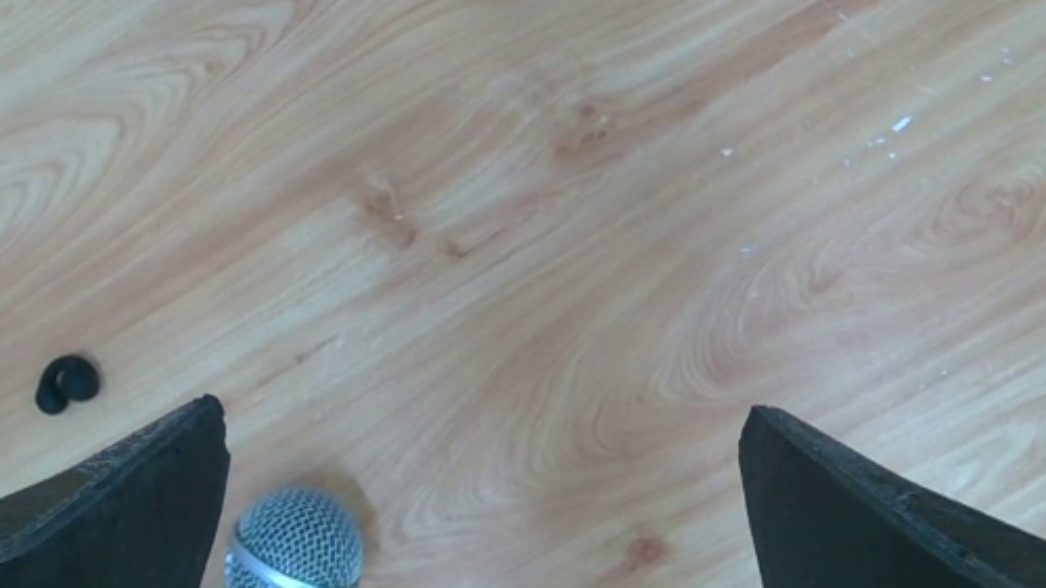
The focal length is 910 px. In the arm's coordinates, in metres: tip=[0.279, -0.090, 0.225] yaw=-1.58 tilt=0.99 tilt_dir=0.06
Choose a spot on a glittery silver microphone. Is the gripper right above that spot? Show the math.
Glittery silver microphone: at (293, 568)
Spot straight below the gripper: (534, 414)
Offset right in the image ≈ -0.082 m
Offset up in the image ≈ -0.054 m
Image right, in the arm's axes = (cos(yaw), sin(yaw)) = (cos(-1.58), sin(-1.58)) = (-0.009, -1.000)
Image up, in the arm's axes = (-sin(yaw), cos(yaw)) = (1.000, -0.009)
Move = offset right · image right + offset up · image up = -0.082 · (-0.009, -1.000) + (-0.054) · (1.000, -0.009) = (-0.053, 0.082) m
Goal = tip + move = (0.279, -0.090) + (-0.053, 0.082) = (0.226, -0.008) m
Distance to move = √((-0.053)² + 0.082²) = 0.098 m
Lined up (within 0.02 m)? 0.098 ≥ 0.02, so no
